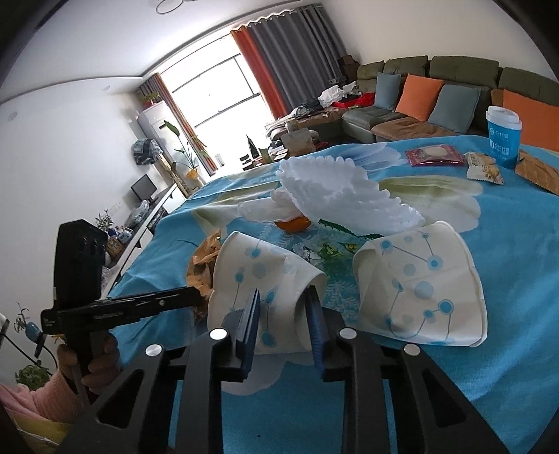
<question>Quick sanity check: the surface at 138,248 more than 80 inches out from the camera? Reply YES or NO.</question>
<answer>NO.</answer>
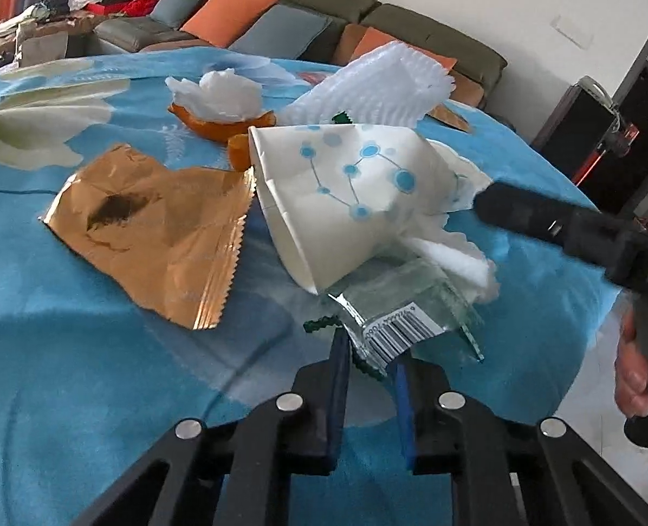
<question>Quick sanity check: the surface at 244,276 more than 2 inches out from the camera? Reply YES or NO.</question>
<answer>YES.</answer>
